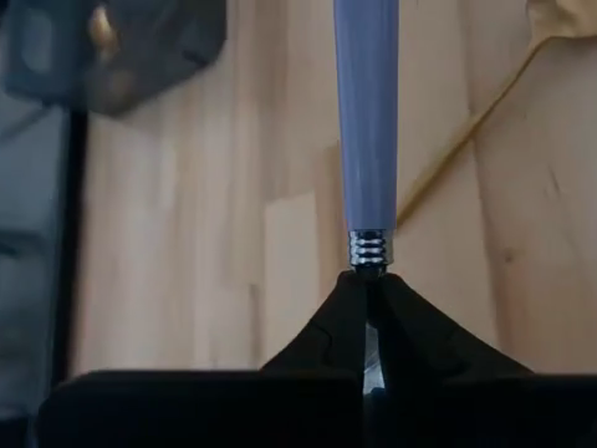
Query: How far is point (281, 101) from where the picture was taken? Reply in plain English.
Result: Depth: 269 mm.
Query: How far is point (62, 244) from where the picture was taken? Reply in plain English.
Result: Depth: 411 mm.
Query: How far is point (493, 283) from where the picture was taken? Reply in plain English.
Result: Depth: 168 mm.
Query: How far is point (541, 141) from where the picture was taken? Reply in plain English.
Result: Depth: 164 mm.
Query: How far is point (429, 223) from where the picture was taken? Reply in plain English.
Result: Depth: 191 mm.
